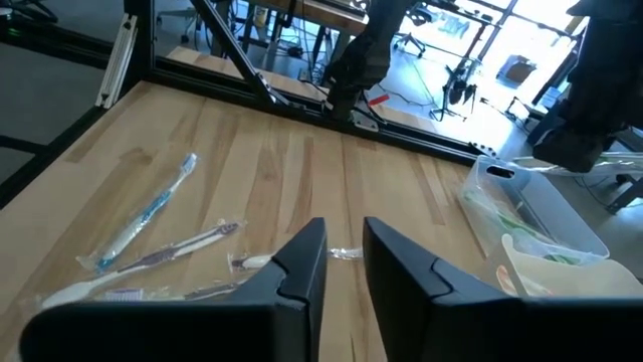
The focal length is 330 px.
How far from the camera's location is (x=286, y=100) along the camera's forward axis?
626 mm

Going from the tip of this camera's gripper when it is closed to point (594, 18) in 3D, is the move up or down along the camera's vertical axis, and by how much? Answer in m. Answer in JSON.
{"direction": "up", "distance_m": 0.173}

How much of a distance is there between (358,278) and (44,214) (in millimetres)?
339

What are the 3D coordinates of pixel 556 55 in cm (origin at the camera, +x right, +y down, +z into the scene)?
(266.4, -137.5, 365.3)

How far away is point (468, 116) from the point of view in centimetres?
343.4

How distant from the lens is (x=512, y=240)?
428 mm

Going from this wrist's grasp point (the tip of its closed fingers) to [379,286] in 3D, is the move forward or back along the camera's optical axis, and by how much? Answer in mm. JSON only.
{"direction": "back", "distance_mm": 22}

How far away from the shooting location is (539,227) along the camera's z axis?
1.833 feet

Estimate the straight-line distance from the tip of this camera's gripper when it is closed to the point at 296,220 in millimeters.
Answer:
325

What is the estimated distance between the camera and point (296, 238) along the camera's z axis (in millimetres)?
87

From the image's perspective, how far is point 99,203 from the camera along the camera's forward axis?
35.7cm

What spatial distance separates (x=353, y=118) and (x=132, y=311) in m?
0.638

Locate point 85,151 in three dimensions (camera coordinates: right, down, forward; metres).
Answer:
(-0.295, -0.033, 0.408)

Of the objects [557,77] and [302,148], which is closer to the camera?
[302,148]

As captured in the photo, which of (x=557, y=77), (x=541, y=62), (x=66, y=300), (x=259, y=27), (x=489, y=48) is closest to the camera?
(x=66, y=300)

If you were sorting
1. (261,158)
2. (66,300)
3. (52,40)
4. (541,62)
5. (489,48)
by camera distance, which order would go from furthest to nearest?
(489,48)
(541,62)
(52,40)
(261,158)
(66,300)

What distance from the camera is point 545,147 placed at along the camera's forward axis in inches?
14.09

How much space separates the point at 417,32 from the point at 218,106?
4545 mm

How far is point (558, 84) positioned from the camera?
11.655ft

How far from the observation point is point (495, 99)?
379.2 centimetres

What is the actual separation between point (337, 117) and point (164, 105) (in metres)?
0.307

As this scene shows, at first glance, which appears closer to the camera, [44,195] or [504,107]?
[44,195]

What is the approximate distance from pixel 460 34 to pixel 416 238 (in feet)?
15.313

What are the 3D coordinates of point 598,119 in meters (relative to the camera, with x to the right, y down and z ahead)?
(0.300, -0.063, 0.349)

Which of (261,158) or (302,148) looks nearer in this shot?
(261,158)

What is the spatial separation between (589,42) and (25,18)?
2.670 feet

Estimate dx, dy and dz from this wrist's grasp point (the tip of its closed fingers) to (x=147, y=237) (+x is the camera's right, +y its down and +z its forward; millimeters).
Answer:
(-193, 45, 234)
